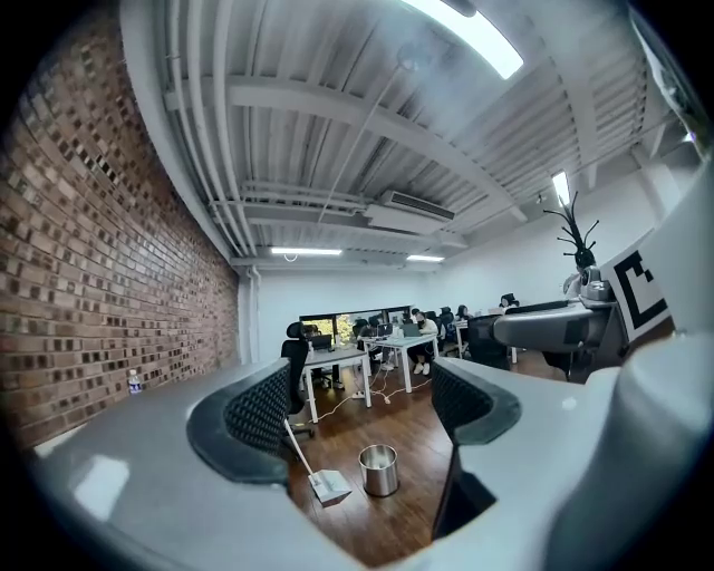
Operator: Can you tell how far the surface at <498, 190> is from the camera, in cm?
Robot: 186.8 cm
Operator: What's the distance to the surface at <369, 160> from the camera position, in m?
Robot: 1.754 m
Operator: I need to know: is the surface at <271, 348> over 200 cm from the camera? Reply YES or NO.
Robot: YES
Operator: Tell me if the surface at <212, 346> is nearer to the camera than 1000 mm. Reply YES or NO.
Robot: NO
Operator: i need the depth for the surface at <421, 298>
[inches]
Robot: 218.6 in
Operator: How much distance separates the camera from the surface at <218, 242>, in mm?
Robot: 2063 mm
